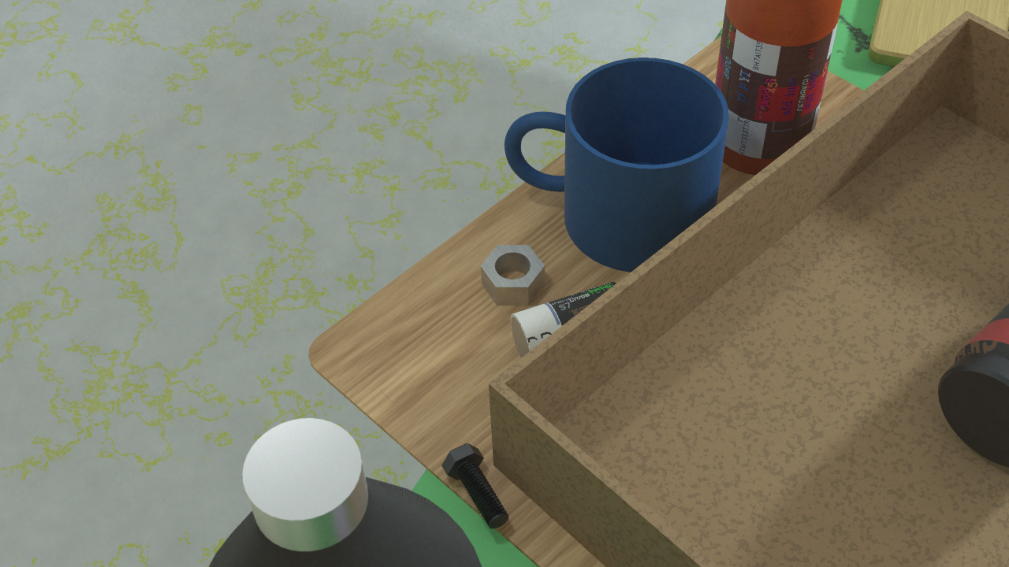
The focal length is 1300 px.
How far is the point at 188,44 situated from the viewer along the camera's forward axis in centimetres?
208.2

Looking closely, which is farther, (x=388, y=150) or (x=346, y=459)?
(x=388, y=150)

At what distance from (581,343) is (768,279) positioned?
15.2cm

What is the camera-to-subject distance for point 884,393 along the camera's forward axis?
0.704 m

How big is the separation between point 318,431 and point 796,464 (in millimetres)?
401

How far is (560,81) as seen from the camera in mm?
2002

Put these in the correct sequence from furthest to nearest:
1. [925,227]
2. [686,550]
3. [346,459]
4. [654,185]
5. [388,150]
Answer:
[388,150] > [925,227] > [654,185] > [686,550] > [346,459]

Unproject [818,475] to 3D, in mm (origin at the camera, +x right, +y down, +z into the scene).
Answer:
(163, 99, 673)

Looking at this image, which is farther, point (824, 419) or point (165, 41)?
point (165, 41)

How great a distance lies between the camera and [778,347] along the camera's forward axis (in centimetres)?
72.6

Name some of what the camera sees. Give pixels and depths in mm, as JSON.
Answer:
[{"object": "nut", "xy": [509, 263], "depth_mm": 765}, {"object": "bolt", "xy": [475, 483], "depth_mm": 662}]

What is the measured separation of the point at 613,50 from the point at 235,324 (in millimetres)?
752

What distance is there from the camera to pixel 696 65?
88.3cm

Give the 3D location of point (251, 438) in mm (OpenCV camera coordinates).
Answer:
(-312, 191, 1599)

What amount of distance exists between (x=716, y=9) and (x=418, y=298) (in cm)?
147.2

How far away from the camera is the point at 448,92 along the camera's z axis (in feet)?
6.538

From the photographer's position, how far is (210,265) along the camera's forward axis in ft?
5.842

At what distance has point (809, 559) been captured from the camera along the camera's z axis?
642 millimetres
